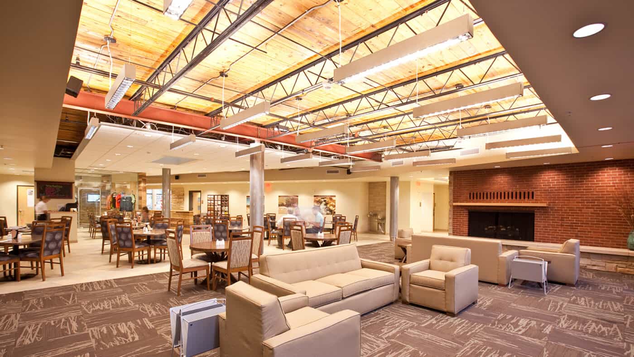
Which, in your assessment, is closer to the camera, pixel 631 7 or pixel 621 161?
pixel 631 7

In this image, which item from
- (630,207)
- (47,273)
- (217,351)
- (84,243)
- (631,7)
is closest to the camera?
(631,7)

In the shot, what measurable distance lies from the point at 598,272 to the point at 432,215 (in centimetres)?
1029

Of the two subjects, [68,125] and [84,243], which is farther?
[84,243]

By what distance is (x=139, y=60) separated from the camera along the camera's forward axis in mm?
5285

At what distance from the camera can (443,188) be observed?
750 inches

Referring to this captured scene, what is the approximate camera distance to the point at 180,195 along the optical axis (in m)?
22.3

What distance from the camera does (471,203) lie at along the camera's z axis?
11.4 metres

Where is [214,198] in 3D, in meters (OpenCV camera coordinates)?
(-6.55, 1.26, 20.75)

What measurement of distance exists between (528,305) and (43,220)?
1302cm

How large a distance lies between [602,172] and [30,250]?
45.4 ft

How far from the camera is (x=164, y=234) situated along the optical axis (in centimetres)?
847

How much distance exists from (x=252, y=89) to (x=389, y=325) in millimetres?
5062

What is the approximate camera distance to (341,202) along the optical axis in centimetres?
1738

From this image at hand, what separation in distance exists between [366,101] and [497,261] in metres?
4.35

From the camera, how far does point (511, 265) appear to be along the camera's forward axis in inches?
232

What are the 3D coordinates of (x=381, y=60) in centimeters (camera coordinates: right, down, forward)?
(65, -118, 325)

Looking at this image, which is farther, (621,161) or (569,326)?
(621,161)

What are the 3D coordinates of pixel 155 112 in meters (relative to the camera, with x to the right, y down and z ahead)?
(-3.51, -1.43, 7.05)

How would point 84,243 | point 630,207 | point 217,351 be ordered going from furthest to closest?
point 84,243, point 630,207, point 217,351

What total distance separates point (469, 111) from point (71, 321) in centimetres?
876

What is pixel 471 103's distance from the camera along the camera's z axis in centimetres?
457

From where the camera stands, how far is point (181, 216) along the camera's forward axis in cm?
1641
